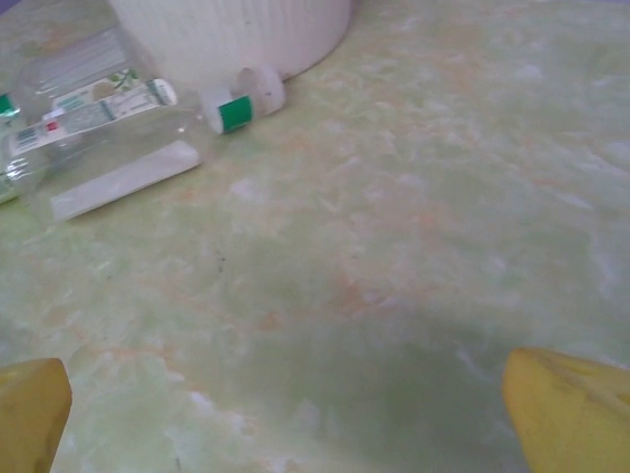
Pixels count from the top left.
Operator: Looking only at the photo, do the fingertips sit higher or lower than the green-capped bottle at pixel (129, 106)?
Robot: Lower.
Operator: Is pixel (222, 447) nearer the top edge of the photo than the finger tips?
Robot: No.
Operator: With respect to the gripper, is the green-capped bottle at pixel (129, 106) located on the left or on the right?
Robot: Left.
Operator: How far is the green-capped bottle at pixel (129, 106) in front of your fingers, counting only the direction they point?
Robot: 23.4 cm.
